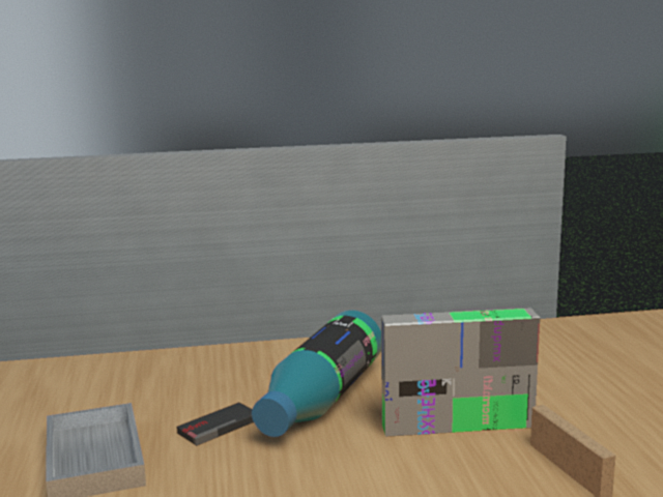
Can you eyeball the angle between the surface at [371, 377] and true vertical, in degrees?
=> 90°
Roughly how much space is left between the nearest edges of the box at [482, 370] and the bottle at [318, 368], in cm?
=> 3.5 cm
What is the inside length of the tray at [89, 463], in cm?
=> 9.0 cm
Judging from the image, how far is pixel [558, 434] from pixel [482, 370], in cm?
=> 7.3 cm
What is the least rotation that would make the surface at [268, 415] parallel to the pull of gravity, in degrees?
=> 0°
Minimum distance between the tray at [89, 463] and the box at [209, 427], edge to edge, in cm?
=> 3.0 cm
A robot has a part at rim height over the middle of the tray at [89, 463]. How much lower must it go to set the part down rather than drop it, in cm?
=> 1.2 cm
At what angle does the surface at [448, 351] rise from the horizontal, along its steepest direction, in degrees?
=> 90°
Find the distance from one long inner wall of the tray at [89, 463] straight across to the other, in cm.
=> 5.5 cm
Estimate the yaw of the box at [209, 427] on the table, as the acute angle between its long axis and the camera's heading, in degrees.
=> 48°
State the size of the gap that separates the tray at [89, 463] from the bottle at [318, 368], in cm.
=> 8.1 cm
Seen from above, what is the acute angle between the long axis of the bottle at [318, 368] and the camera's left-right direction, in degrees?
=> 66°
